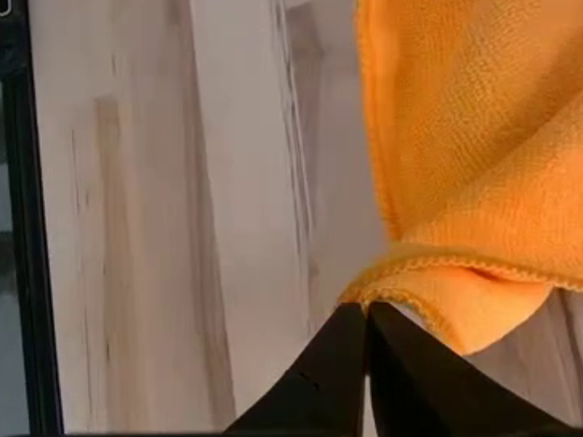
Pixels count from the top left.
Input: depth of the spot at (518, 231)
Roughly is fine.
Output: 0.14 metres
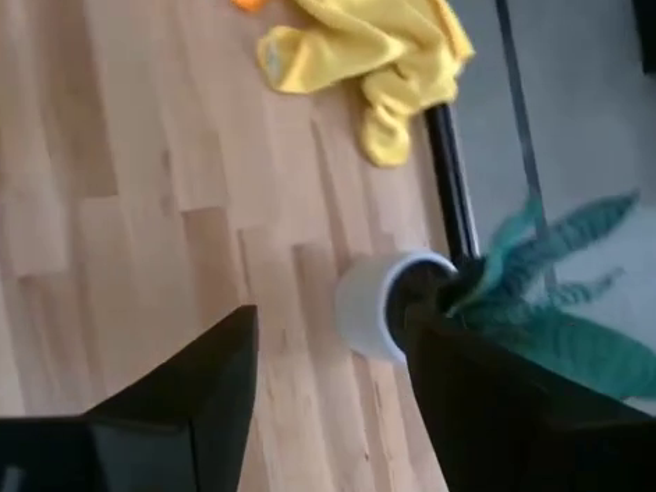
Input: depth of the spot at (552, 194)
Roughly is fine.
Output: 2.04 metres
